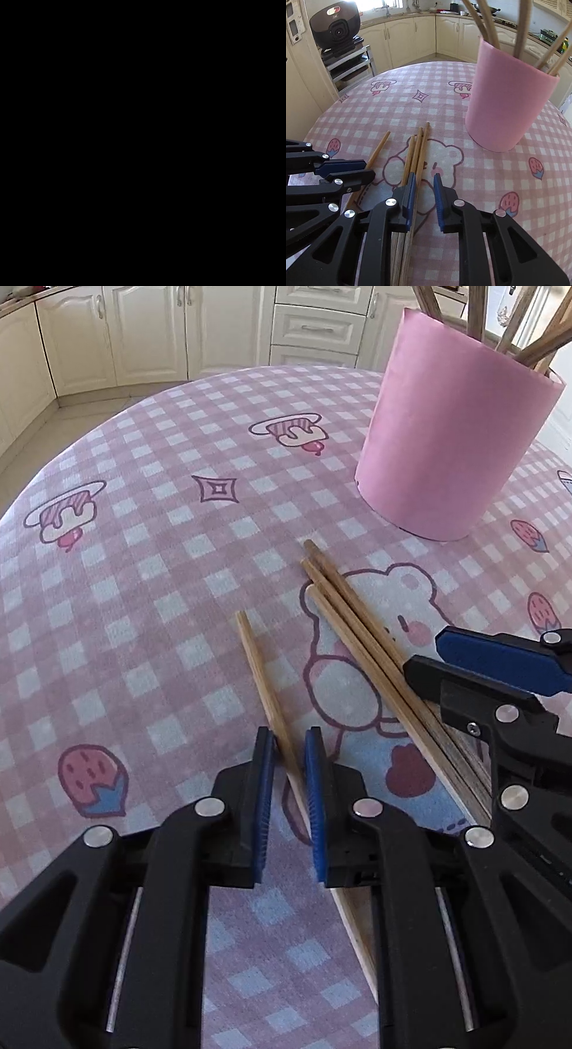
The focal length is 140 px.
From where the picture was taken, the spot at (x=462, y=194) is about 12 centimetres away.
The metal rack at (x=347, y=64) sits 59 centimetres from the camera.
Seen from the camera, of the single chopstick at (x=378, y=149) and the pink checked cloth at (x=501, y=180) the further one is the single chopstick.
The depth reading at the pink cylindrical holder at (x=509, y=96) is 9 centimetres.
